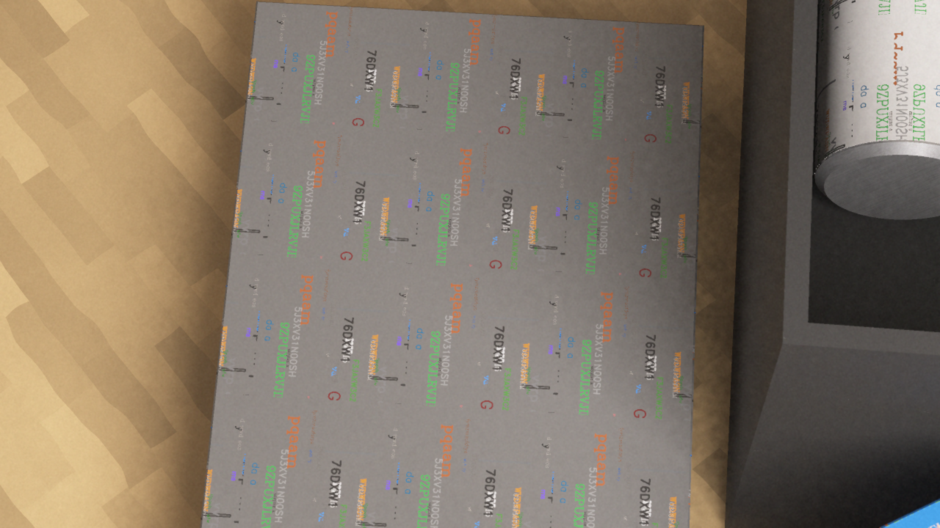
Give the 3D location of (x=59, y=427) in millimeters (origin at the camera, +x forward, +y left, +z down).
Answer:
(1106, 176, 70)

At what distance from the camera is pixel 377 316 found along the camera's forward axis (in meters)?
1.066

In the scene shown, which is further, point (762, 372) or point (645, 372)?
point (645, 372)

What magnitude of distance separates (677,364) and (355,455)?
0.138 m

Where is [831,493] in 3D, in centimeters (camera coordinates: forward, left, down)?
(103.0, -14.5, 9.2)

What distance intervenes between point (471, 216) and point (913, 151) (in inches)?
7.36

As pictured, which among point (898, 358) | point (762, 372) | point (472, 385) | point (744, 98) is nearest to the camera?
point (898, 358)

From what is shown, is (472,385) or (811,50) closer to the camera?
(811,50)

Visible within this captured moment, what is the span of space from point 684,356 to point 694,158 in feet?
0.296

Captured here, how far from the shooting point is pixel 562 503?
3.392 feet

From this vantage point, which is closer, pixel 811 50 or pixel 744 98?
pixel 811 50

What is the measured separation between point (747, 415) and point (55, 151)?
34.7 centimetres

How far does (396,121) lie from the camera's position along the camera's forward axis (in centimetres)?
110.1

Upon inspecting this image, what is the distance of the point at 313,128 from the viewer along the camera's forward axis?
3.607 feet

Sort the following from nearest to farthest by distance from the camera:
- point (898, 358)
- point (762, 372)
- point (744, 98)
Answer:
point (898, 358) → point (762, 372) → point (744, 98)

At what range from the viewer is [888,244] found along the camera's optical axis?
1.136m

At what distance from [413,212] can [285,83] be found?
0.083 m

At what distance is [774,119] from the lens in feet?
3.240

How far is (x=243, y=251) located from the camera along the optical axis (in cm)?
107.7

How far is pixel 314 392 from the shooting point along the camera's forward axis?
1.052 metres

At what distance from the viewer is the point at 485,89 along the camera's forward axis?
1.107 metres

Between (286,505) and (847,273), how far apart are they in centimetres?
27.5

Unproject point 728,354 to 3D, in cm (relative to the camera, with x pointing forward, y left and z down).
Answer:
(111.9, -11.3, 3.9)
